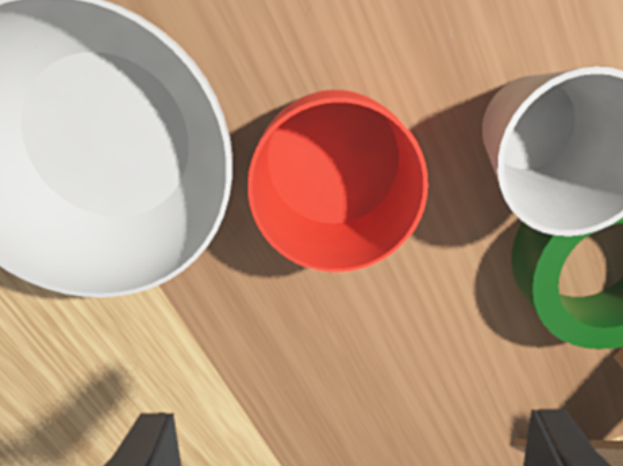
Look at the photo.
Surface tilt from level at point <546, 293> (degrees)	0 deg
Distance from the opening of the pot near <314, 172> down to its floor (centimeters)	7 cm
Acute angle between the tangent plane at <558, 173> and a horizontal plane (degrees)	81 deg
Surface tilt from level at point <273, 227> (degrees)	88 deg
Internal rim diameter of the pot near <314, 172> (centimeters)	10 cm
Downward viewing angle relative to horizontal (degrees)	70 deg
